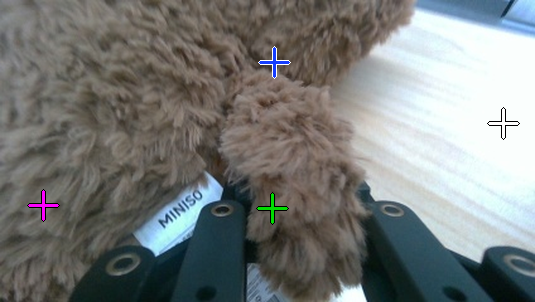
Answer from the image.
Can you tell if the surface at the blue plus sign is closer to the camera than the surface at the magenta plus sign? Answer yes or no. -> No.
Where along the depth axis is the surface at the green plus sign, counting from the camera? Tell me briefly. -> Maybe 0.074 m.
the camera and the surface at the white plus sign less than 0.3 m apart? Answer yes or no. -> Yes.
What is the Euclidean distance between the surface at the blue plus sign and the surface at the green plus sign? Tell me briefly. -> 0.091 m or so.
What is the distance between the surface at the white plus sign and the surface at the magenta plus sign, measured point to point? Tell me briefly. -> Somewhere around 0.231 m.
